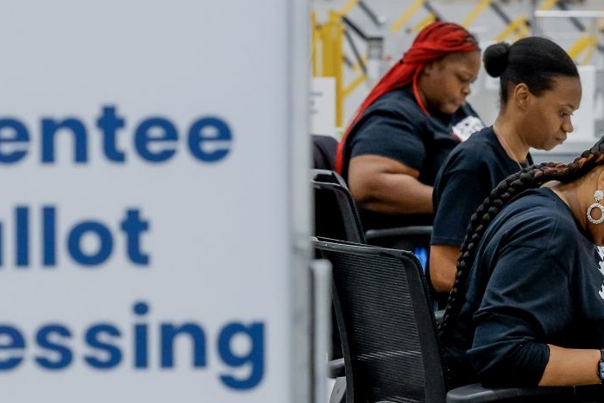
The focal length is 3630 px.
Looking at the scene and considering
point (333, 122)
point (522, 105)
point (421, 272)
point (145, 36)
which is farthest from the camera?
point (333, 122)

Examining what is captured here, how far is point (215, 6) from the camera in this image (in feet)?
13.6

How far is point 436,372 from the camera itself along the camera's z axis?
7234 mm

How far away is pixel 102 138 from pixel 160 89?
9 cm

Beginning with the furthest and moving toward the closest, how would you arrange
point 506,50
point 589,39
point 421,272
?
point 589,39
point 506,50
point 421,272

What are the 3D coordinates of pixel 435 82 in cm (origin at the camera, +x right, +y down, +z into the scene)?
(41, -37, 1123)

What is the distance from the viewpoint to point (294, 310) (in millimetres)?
4205

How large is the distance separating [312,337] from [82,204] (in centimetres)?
31

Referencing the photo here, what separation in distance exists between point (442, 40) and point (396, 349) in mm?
3784

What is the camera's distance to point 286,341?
423 cm

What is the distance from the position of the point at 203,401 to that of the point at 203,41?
425mm

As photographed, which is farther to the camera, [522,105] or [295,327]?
[522,105]

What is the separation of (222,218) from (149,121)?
141mm

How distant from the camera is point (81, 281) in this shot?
4188mm

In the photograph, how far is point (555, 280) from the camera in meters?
7.01

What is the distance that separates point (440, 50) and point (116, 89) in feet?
23.0

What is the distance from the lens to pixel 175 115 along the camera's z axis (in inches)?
164

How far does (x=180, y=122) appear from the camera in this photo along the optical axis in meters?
4.16

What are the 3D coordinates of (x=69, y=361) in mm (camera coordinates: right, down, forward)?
(-269, 186, 4211)

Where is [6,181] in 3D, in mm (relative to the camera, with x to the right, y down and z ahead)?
(-338, -23, 4169)

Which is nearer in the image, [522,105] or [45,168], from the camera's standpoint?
[45,168]

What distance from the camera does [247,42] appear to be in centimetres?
416
